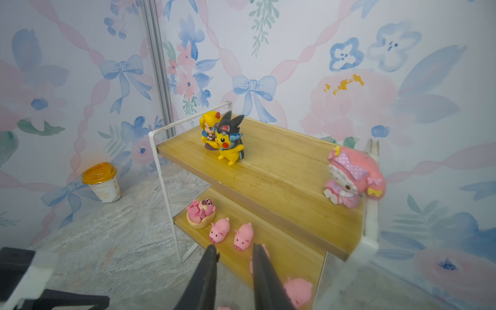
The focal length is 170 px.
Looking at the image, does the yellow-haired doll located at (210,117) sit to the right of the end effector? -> no
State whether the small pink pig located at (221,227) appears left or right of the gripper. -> For the small pink pig located at (221,227), it's left.
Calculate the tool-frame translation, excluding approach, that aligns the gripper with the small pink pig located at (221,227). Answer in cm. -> To line the gripper up with the small pink pig located at (221,227) in its own frame, it should move 3.3 centimeters to the left and 17.8 centimeters down.
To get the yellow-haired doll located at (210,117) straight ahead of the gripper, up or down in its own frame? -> In the end effector's frame, the vertical direction toward the yellow-haired doll located at (210,117) is up.
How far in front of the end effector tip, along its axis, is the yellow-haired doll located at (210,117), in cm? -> 18.1 centimeters.
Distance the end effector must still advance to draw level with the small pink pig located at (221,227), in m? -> 0.178 meters more.
